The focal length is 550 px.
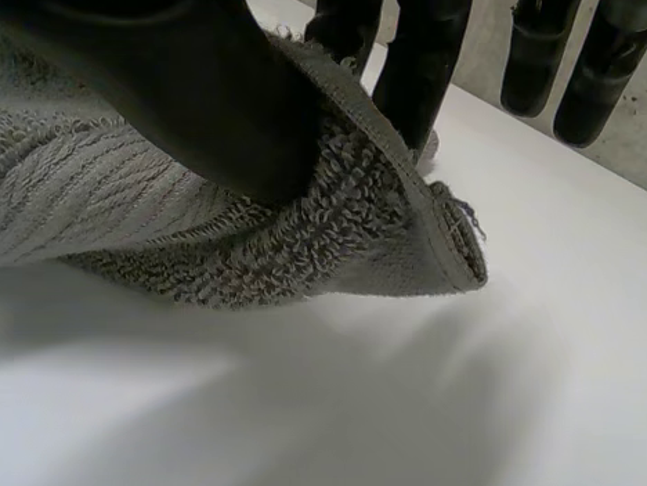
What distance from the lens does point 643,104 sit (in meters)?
0.563

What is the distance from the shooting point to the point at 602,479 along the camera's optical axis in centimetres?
27.4

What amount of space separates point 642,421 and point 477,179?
24.8 centimetres

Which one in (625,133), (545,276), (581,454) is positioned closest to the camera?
(581,454)

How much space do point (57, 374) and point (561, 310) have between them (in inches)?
12.36

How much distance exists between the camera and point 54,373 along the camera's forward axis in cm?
25.5

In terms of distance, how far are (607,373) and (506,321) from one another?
0.072 metres

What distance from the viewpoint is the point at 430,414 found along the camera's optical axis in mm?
281

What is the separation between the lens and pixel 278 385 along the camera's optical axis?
27.3 centimetres

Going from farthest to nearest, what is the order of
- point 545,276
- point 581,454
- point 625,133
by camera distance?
point 625,133
point 545,276
point 581,454

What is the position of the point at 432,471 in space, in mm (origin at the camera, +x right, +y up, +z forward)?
(53, -111, 257)

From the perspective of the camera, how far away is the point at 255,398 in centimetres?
26.6

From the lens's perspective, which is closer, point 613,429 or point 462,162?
point 613,429

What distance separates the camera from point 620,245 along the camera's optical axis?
0.464m

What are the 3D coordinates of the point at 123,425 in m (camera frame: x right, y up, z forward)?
(-0.088, -0.080, 0.243)

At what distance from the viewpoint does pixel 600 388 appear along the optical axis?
1.069 ft

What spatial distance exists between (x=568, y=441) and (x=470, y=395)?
0.060 metres

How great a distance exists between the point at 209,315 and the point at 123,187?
10.1 centimetres

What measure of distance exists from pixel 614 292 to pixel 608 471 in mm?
170

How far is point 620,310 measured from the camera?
39.2 centimetres

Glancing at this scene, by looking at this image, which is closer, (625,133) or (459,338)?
(459,338)

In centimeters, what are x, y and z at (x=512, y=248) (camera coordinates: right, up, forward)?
(14.9, -0.4, 42.0)

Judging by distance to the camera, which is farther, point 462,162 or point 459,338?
point 462,162
